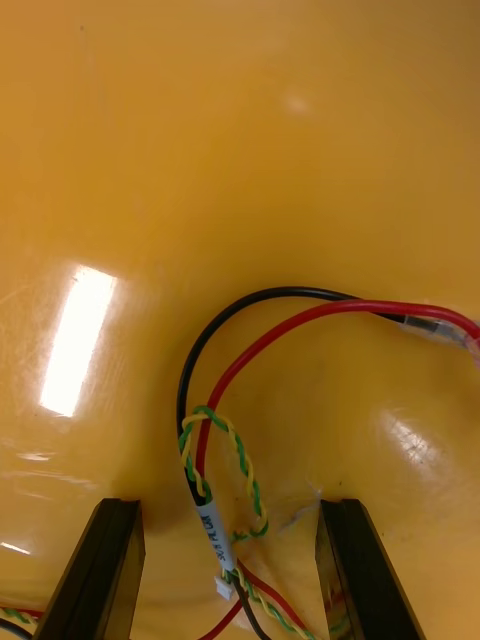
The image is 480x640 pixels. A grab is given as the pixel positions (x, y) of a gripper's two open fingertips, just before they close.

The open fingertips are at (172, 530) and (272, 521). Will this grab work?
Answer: Yes

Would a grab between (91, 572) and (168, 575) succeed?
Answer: No

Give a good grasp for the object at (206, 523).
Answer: [[167, 523], [273, 510]]

